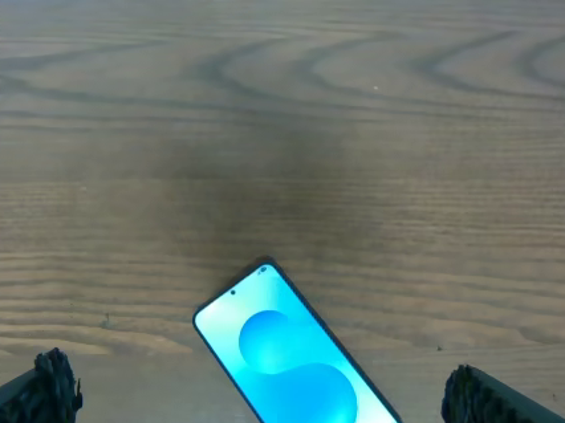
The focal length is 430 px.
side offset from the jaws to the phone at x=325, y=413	45 mm to the right
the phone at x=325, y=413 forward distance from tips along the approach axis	137 mm
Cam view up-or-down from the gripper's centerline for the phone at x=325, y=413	down
